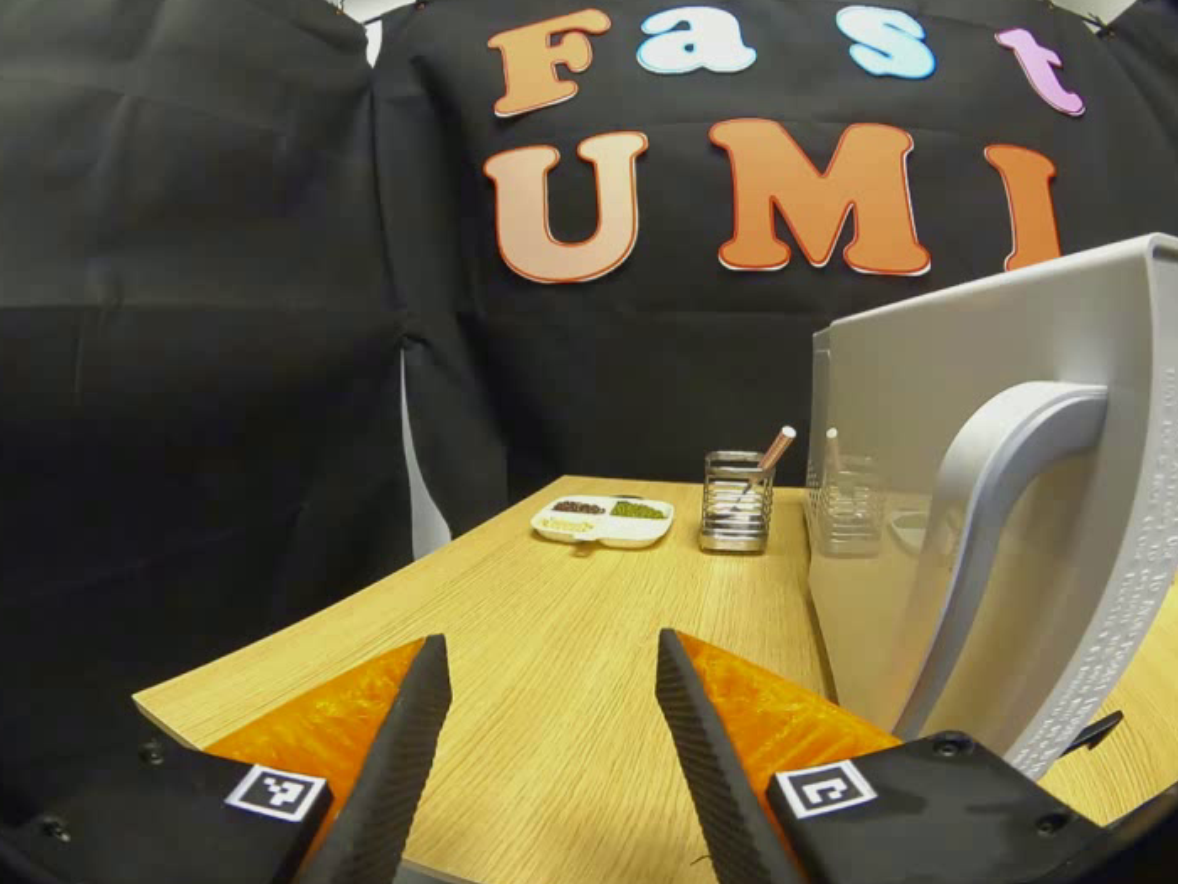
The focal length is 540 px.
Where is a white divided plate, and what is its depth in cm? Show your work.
Location: (583, 529)
Edges: (532, 521), (672, 521)
Apparent size = 672 − 532 = 140 px
True size ≈ 16.8 cm
Depth = focal length × true size ÷ apparent size = 540 × 16.8 ÷ 140 = 64.8 cm
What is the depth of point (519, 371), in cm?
100.8
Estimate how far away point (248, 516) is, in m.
0.702
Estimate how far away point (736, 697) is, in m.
0.101
